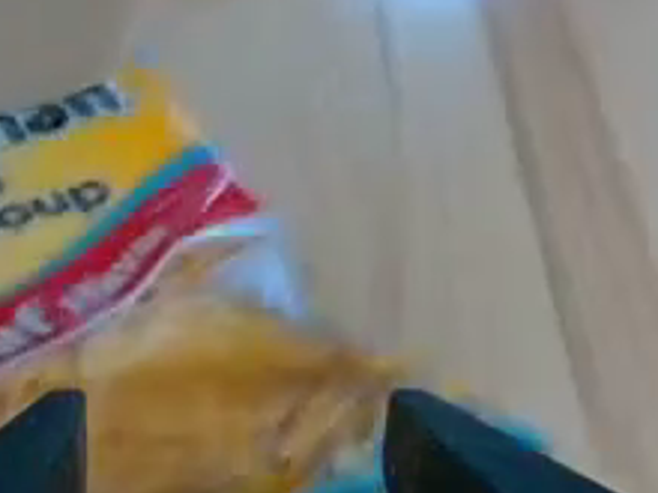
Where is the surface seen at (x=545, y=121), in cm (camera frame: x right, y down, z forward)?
(5.0, -3.0, 24.6)

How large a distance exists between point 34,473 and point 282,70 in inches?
7.13

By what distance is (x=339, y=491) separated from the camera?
0.494 ft

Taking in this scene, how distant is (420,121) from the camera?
241 millimetres

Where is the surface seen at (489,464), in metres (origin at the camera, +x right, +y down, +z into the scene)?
(0.013, 0.019, 0.088)

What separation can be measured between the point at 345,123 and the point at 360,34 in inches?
1.38

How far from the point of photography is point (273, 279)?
16.6 centimetres

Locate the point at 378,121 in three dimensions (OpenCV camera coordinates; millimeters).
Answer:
(11, -30, 240)

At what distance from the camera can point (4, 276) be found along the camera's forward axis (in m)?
0.156

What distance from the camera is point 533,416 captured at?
0.192m

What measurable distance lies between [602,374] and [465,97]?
81 millimetres

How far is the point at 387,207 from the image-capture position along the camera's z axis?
0.727 ft

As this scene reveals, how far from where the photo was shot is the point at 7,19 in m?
0.248

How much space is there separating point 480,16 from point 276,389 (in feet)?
0.501

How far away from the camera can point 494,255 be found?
216mm

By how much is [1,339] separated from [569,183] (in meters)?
0.138

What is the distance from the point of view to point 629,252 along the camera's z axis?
0.729ft
